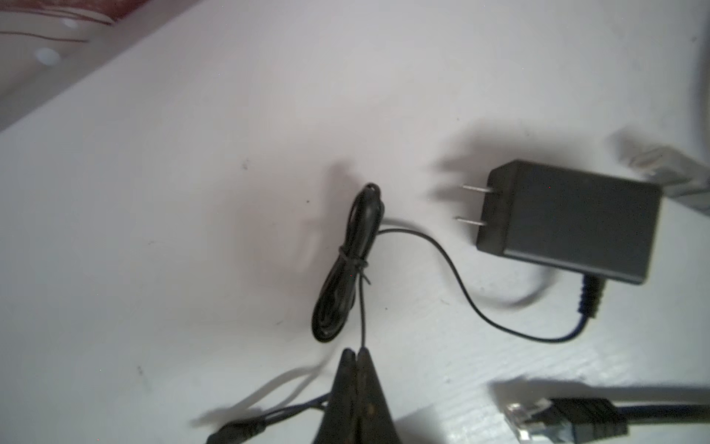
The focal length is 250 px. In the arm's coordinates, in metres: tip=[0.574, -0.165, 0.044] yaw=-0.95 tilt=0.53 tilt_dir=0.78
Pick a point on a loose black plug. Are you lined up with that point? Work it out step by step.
Loose black plug: at (538, 419)
Spot straight below the gripper: (356, 333)
Error right in the image ≈ 0.076 m
Error up in the image ≈ -0.027 m
Image right, in the arm's axes = (cos(yaw), sin(yaw)) = (cos(-0.95), sin(-0.95)) = (0.582, -0.813)
Image up, in the arm's axes = (-sin(yaw), cos(yaw)) = (0.813, 0.582)
Move = error right · image right + error up · image up = 0.076 · (0.582, -0.813) + (-0.027) · (0.813, 0.582) = (0.022, -0.078) m
New position = tip + move = (0.574, -0.165) + (0.022, -0.078) = (0.596, -0.243) m
Length of the move = √(0.022² + (-0.078)²) = 0.081 m
Lined up (within 0.02 m)? 0.081 ≥ 0.02, so no
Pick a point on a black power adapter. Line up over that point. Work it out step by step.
Black power adapter: at (572, 223)
Spot straight below the gripper: (356, 333)
Error right in the image ≈ 0.082 m
Error up in the image ≈ 0.049 m
Image right, in the arm's axes = (cos(yaw), sin(yaw)) = (cos(-0.95), sin(-0.95)) = (0.582, -0.813)
Image up, in the arm's axes = (-sin(yaw), cos(yaw)) = (0.813, 0.582)
Move = error right · image right + error up · image up = 0.082 · (0.582, -0.813) + 0.049 · (0.813, 0.582) = (0.088, -0.038) m
New position = tip + move = (0.574, -0.165) + (0.088, -0.038) = (0.662, -0.203) m
Length of the move = √(0.088² + (-0.038)²) = 0.096 m
Lined up before moving (within 0.02 m)? 0.096 ≥ 0.02, so no
